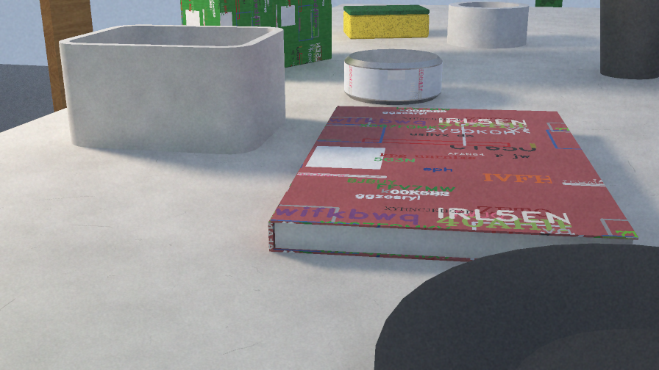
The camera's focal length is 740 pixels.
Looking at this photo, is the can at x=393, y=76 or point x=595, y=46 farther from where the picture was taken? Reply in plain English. When the can at x=393, y=76 and point x=595, y=46 are compared by camera distance, the farther is point x=595, y=46.
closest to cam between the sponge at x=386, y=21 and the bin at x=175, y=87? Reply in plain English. In the depth comparison of the sponge at x=386, y=21 and the bin at x=175, y=87, the closer one is the bin.
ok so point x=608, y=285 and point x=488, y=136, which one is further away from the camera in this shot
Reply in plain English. Of point x=608, y=285 and point x=488, y=136, the more distant from the viewpoint is point x=488, y=136.
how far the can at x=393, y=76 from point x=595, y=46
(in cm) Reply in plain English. As the crow flies, the can at x=393, y=76 to point x=595, y=46 is 42.6 centimetres.
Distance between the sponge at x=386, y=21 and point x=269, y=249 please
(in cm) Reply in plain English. The sponge at x=386, y=21 and point x=269, y=249 sit about 70.9 centimetres from each other.
